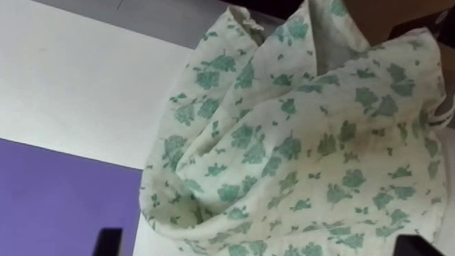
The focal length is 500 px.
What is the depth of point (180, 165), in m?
0.322
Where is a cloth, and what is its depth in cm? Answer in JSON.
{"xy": [295, 171], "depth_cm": 27.4}
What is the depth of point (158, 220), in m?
0.305
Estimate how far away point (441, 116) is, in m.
0.303
